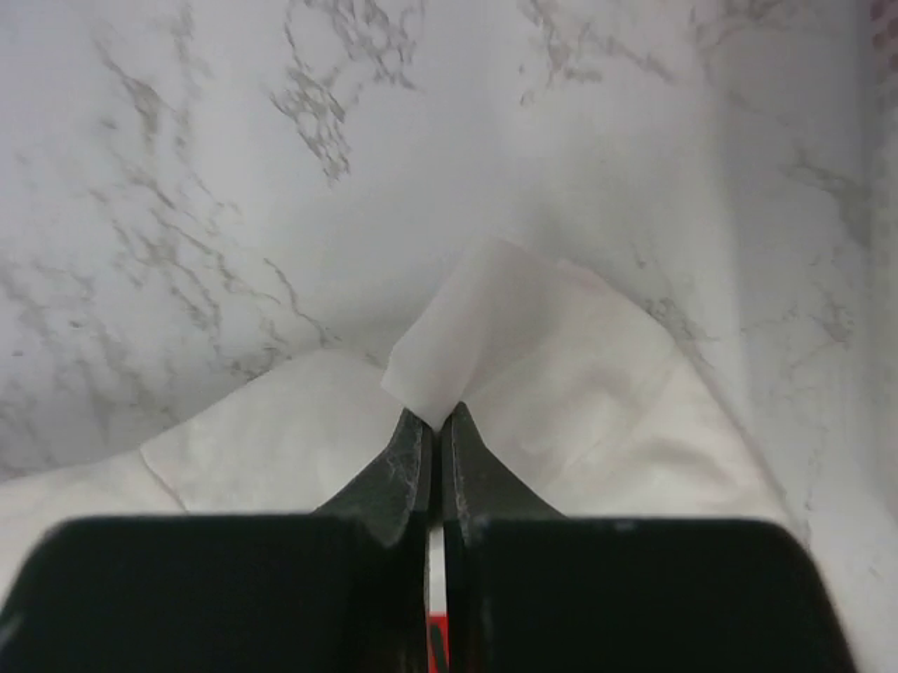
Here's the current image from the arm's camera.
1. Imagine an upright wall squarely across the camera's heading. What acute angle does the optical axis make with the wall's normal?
Approximately 79 degrees
